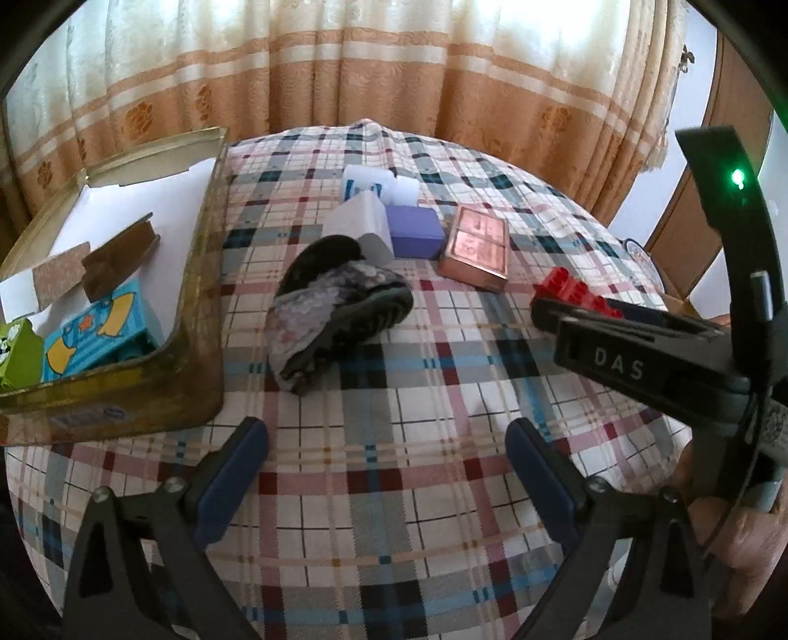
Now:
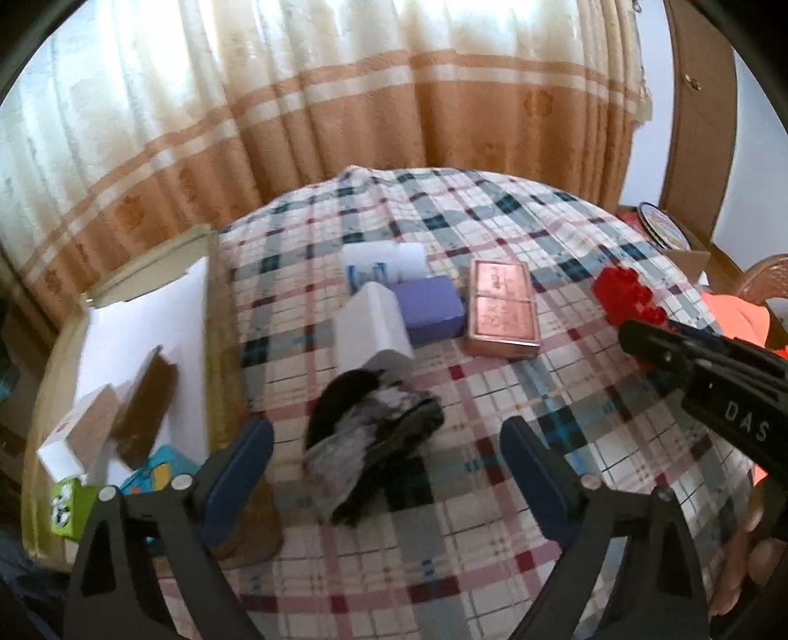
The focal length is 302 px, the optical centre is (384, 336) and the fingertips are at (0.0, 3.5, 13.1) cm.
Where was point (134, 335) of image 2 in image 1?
[123, 211]
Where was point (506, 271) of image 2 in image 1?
[488, 220]
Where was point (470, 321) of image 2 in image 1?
[448, 245]
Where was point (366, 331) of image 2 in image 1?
[354, 222]
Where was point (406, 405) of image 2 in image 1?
[381, 278]
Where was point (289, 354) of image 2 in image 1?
[271, 243]
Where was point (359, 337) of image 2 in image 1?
[347, 226]
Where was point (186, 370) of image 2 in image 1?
[168, 243]
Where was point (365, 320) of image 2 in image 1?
[355, 214]
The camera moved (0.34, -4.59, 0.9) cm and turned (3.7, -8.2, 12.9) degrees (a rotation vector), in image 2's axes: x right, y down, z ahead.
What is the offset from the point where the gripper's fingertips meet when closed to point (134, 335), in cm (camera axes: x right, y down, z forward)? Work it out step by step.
Same point in image 1: (123, 211)
Lens distortion: too large to triangulate
Depth by eye: about 21.2 cm
Right of the camera: about -23.6 cm
Down from the camera: about -0.1 cm
From the fingertips = (right, down, depth) - fingertips = (-23.6, -0.1, 21.2) - (0.0, 3.5, 13.1) = (-23.6, -3.6, 8.1) cm
Between the fingers? no
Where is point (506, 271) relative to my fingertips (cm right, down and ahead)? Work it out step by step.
Same point in image 1: (488, 220)
Lens distortion: too large to triangulate
Depth by eye: about 18.5 cm
Right of the camera: about 8.0 cm
Down from the camera: about -4.3 cm
From the fingertips = (right, down, depth) - fingertips = (8.0, -4.3, 18.5) - (0.0, 3.5, 13.1) = (8.0, -7.8, 5.4) cm
Between the fingers? no
